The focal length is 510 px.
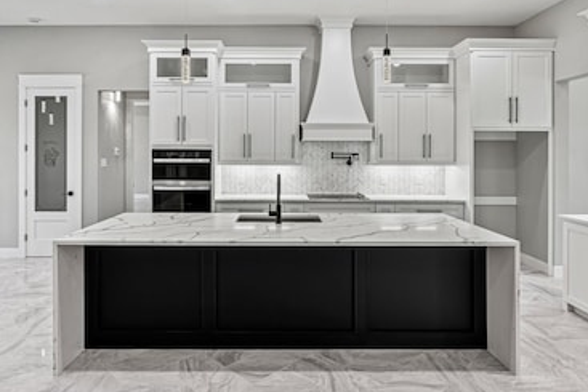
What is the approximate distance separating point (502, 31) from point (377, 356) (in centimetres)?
490

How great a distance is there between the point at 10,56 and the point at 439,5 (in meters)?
5.47

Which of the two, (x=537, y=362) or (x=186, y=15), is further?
(x=186, y=15)

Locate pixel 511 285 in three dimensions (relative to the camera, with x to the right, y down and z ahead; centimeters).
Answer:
(138, 55, 333)

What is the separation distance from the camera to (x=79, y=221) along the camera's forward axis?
665cm

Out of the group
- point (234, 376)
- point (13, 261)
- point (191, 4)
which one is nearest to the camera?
point (234, 376)

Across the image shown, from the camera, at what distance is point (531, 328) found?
431cm

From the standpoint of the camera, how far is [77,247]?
3514 mm

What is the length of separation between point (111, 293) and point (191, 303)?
59 cm

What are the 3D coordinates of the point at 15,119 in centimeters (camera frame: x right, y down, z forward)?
(-368, -102, 654)

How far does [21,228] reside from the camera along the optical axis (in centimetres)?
663

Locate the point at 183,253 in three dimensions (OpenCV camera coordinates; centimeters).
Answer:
(-79, 40, 365)

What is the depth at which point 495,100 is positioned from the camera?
5.79 meters

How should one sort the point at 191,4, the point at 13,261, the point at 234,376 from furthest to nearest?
1. the point at 13,261
2. the point at 191,4
3. the point at 234,376

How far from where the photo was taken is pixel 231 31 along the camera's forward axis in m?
6.41

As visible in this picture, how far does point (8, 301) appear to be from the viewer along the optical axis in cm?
489

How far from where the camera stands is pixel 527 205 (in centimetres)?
638

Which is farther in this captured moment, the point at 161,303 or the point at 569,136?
the point at 569,136

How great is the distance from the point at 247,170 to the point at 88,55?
260 centimetres

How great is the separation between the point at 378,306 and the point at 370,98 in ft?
11.4

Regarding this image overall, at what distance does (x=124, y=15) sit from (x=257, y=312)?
414cm

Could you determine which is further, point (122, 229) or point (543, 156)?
point (543, 156)

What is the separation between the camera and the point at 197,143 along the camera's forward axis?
604 cm
